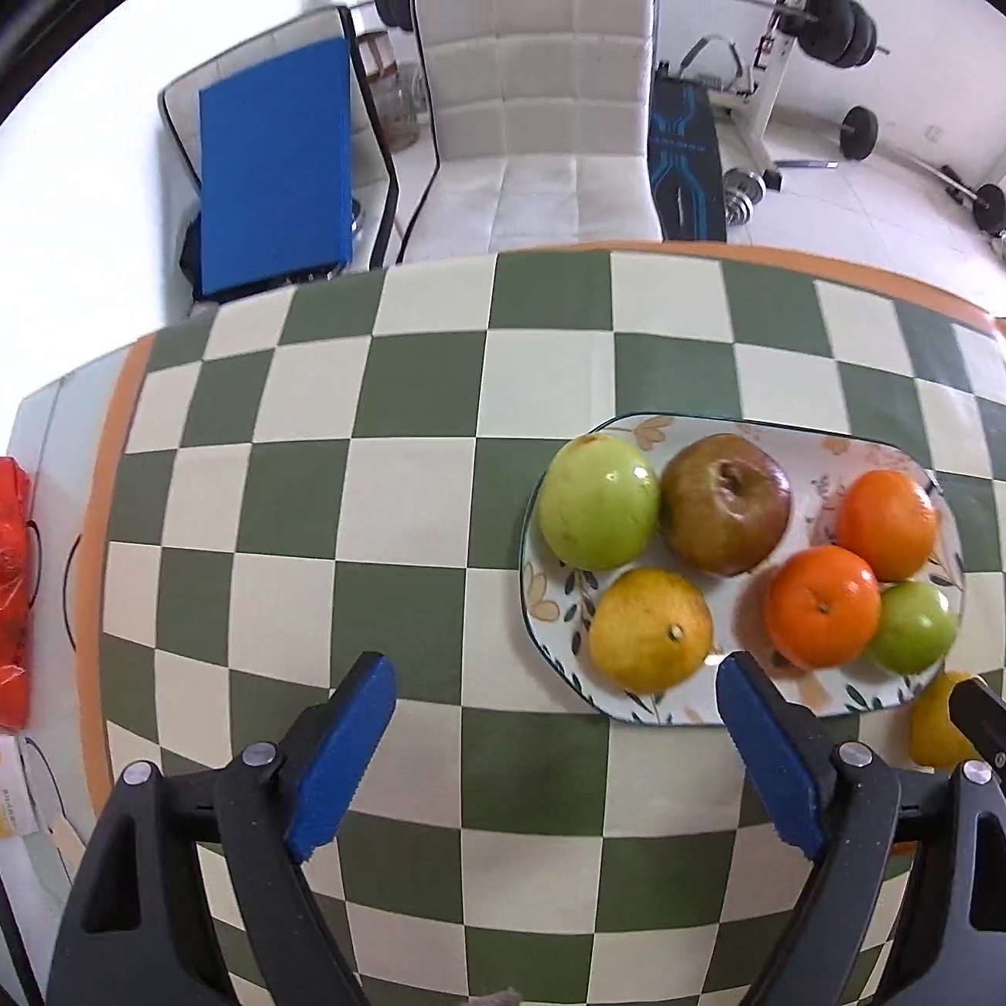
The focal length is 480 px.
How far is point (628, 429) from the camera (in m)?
0.242
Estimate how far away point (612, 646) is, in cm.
19.2
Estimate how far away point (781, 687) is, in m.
0.222
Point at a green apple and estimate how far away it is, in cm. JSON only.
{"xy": [918, 627], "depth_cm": 18.6}
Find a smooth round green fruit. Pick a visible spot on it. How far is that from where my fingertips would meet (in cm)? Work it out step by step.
Where the fingertips would meet: at (552, 649), depth ≈ 13.1 cm
Smooth round green fruit: at (599, 487), depth ≈ 19.3 cm
Ahead = object depth - fingertip depth = 19.3 - 13.1 = 6.2 cm
Right of the fingertips ≈ 1.9 cm
Down from the fingertips ≈ -5.0 cm
Total distance = sqrt(ahead^2 + right^2 + down^2) = sqrt(6.2^2 + 1.9^2 + (-5.0)^2) = 8.2 cm
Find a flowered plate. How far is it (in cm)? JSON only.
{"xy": [560, 595], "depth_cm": 23.3}
